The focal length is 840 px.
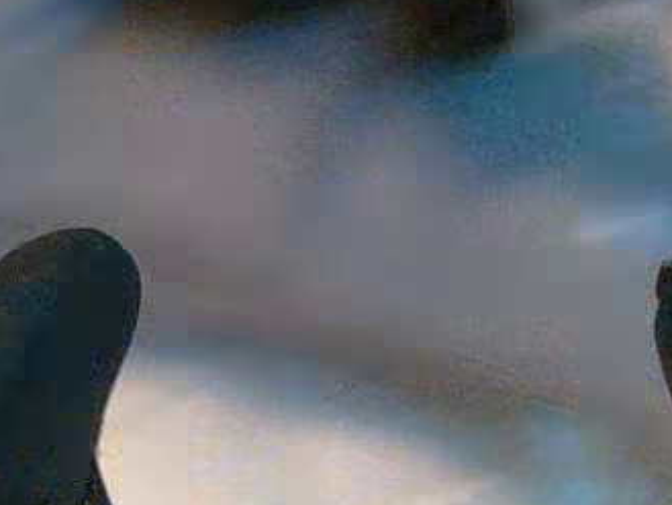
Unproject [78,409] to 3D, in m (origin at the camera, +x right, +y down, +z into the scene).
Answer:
(-0.025, 0.015, 0.082)

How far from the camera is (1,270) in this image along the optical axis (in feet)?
0.279

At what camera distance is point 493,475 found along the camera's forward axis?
1.041 ft

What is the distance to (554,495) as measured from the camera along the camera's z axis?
0.323 meters

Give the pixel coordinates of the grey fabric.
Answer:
(280, 197)

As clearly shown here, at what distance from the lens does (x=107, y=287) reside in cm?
9.2

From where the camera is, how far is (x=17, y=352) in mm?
70

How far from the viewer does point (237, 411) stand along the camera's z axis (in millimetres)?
290

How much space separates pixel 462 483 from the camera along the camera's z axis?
31.0cm

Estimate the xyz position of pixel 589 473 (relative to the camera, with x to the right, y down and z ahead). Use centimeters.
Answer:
(9.9, 8.7, 33.3)

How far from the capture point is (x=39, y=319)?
0.075m
